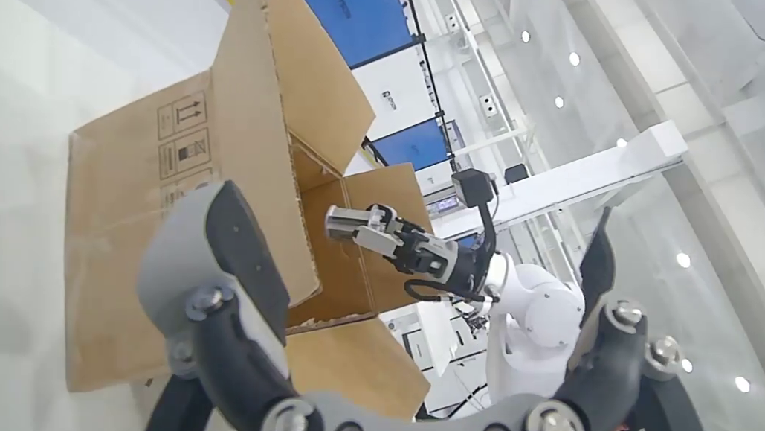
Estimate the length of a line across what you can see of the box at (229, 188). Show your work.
Real size ~ 41.7 cm
Edge pixels: (67, 182), (420, 196)
Size in the image = sqrt((420 - 67)**2 + (196 - 182)**2) = 353 px
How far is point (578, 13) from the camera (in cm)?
538.2
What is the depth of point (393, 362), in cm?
43.6
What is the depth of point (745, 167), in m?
4.110
